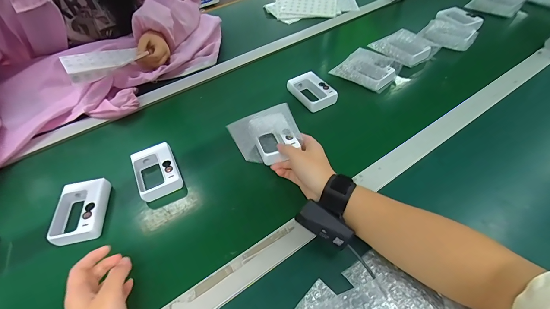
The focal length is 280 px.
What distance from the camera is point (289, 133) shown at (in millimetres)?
457

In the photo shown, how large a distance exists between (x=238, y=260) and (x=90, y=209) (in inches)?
9.34

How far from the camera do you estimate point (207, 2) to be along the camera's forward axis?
228.6 cm

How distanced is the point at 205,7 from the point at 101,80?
2.052m

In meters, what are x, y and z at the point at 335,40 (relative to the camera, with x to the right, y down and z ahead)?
(0.335, -0.632, 1.550)

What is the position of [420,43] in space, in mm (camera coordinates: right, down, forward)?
(327, -250, 628)

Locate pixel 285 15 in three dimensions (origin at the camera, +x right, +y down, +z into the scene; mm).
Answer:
(30, -401, 803)

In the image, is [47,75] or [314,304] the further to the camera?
[47,75]

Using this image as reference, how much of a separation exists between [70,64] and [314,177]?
20.98 inches

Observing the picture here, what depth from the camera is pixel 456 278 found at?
0.296m

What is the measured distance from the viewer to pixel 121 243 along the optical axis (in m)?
0.397

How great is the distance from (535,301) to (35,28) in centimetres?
91.6

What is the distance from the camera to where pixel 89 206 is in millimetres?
415

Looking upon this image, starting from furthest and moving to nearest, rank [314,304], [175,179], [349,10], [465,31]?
[349,10]
[465,31]
[175,179]
[314,304]

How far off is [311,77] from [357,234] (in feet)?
1.150

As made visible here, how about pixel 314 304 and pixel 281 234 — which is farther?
pixel 281 234

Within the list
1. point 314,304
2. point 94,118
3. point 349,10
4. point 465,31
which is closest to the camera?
point 314,304

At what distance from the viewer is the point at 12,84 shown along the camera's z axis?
0.599 metres

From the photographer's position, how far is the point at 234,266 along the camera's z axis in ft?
1.206

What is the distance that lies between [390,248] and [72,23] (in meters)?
0.800

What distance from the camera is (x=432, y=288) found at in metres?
0.319

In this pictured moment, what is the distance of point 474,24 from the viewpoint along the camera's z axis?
66.6 cm

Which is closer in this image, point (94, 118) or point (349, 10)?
point (94, 118)
